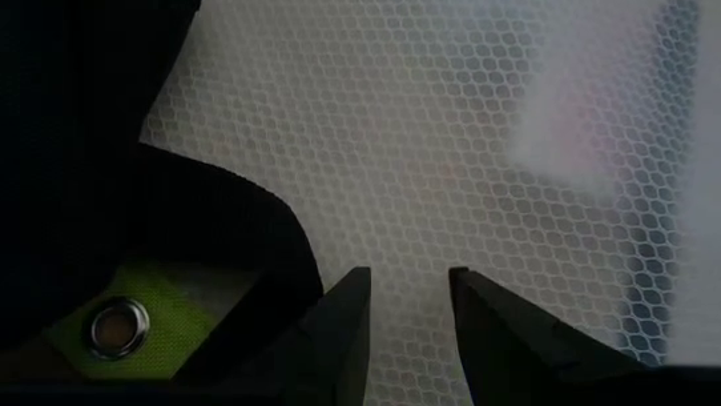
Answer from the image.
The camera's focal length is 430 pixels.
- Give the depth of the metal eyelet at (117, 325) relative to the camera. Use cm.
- That's 10.6 cm.
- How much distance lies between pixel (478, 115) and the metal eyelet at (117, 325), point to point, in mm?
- Best guess: 120 mm.
